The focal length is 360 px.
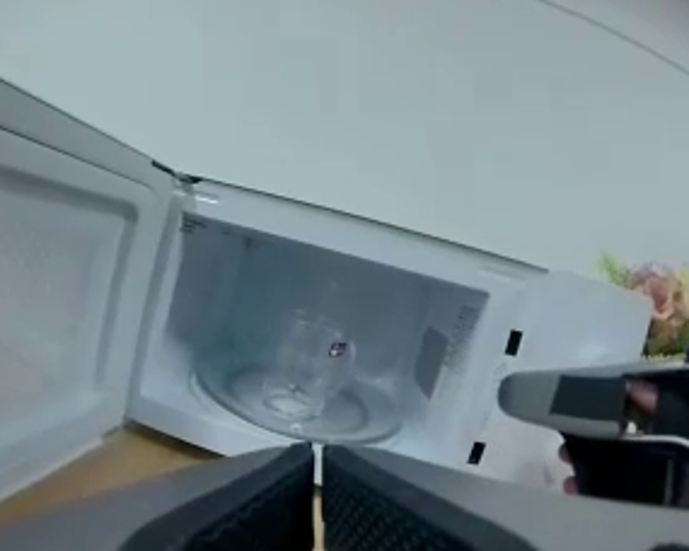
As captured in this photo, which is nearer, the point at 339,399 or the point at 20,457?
the point at 20,457

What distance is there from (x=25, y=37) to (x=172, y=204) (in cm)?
174.7

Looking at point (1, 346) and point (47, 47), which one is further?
point (47, 47)

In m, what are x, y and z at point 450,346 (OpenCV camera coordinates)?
(0.111, 0.074, 0.373)

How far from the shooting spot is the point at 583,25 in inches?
44.64

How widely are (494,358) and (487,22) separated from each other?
1334 millimetres

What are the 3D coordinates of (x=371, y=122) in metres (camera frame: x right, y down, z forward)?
(0.089, -0.487, 1.107)

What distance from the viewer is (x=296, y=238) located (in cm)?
30.3

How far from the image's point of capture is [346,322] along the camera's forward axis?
57.0cm

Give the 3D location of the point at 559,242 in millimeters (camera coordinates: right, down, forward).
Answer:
(710, -104, 1123)

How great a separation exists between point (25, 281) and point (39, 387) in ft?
0.264

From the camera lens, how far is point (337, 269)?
0.567m

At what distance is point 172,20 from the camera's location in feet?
3.581

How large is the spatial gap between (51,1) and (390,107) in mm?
1567

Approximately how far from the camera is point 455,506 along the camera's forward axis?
71 mm

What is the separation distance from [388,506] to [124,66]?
5.019ft

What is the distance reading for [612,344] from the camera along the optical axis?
26.9 centimetres

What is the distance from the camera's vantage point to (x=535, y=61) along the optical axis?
3.693 ft

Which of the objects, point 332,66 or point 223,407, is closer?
point 223,407

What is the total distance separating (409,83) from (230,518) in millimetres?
1270

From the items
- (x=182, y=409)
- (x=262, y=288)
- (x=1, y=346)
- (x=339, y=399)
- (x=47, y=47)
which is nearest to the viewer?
(x=1, y=346)

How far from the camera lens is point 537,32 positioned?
1.128 m

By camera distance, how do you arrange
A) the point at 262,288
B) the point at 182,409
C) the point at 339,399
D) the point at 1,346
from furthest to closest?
the point at 262,288, the point at 339,399, the point at 182,409, the point at 1,346
